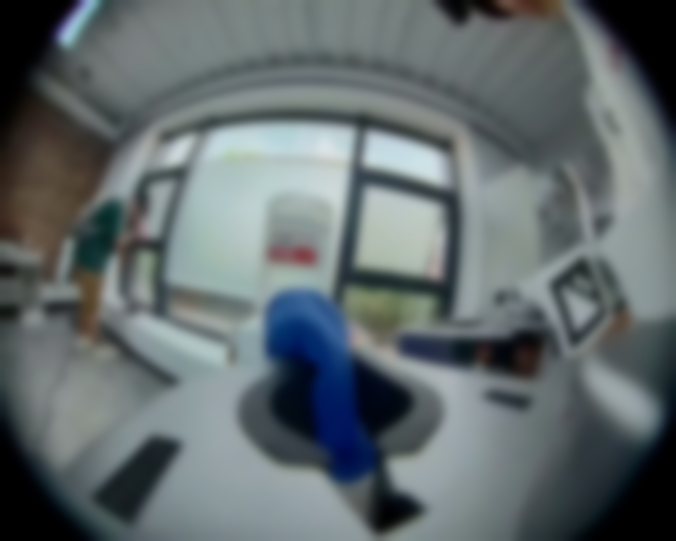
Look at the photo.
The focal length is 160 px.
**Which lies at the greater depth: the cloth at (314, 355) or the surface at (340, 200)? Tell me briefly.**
The surface at (340, 200).

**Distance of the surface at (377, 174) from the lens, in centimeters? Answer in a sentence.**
It's roughly 108.5 centimetres from the lens.

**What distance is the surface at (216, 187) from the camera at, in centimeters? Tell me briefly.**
Approximately 109.5 centimetres.

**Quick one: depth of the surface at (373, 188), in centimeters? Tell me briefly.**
Depth: 115.6 centimetres.

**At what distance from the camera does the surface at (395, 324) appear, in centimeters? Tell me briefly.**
Looks like 118.6 centimetres.

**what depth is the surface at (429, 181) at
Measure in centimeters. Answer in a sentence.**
The camera is 115.4 centimetres from the surface at (429, 181).

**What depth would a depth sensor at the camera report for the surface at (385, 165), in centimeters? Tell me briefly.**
About 113.0 centimetres from the camera.

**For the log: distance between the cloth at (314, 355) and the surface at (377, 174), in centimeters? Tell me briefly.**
About 131.4 centimetres, straight-line.

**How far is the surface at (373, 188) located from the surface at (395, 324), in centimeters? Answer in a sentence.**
That's roughly 108.4 centimetres.

